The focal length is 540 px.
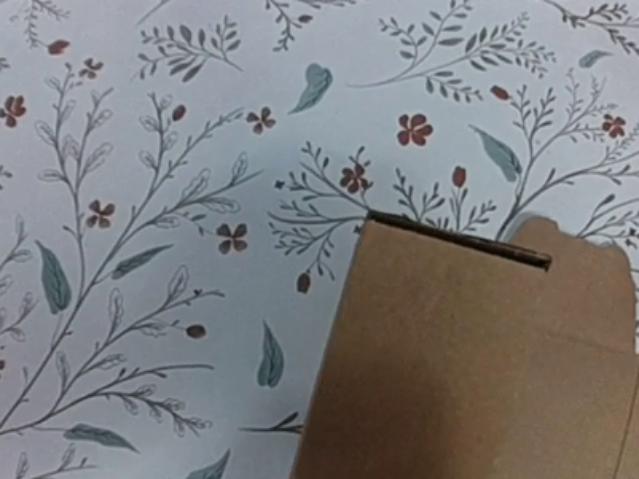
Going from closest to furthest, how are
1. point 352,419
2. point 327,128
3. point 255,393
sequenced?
point 352,419 → point 255,393 → point 327,128

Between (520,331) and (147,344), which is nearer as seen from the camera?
(520,331)

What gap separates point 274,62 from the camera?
24.6 cm

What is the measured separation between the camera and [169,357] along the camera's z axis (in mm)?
219

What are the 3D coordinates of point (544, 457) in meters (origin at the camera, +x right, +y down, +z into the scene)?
(0.098, 0.095, 0.209)

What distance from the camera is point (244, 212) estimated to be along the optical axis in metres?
0.232

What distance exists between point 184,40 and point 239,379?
161 mm

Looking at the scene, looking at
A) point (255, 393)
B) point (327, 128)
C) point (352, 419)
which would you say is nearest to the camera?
point (352, 419)

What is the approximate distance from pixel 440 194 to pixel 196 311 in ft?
0.381

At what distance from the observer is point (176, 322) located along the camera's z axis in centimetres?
22.2

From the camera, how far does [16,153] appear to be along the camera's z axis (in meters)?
0.237

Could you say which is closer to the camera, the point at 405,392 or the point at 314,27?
the point at 405,392

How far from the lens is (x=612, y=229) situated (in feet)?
0.761

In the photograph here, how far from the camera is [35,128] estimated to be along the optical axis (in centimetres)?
24.0

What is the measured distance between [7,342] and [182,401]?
90 millimetres

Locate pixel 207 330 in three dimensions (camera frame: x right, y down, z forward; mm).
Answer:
(-47, 37, 222)

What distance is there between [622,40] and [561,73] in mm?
51

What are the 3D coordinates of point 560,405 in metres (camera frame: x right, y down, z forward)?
(0.105, 0.072, 0.214)

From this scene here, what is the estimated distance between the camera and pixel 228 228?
230 mm

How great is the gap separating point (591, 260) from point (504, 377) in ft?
0.423

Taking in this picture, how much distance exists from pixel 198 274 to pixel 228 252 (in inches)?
0.63

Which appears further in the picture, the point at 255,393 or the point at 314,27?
the point at 314,27

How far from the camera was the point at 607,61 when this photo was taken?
250mm
